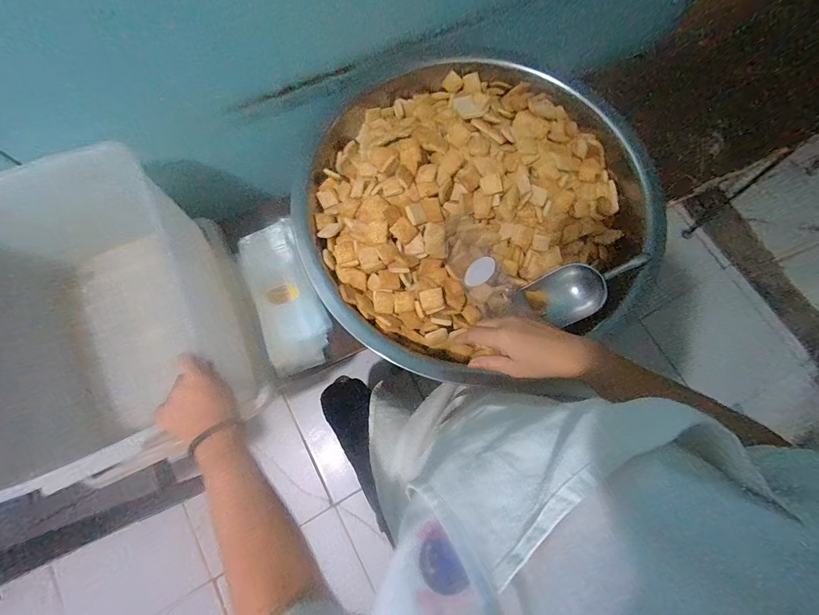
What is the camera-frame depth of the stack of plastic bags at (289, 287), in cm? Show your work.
Opposite edges: (264, 227), (311, 368)
Actual size across the view ≈ 31.4 cm
Apparent size = sqrt((311 - 264)^2 + (368 - 227)^2) = 149 px
Focal length ≈ 350 px
Depth = focal length * actual size / apparent size = 350 * 31.4 / 149 = 73.8 cm
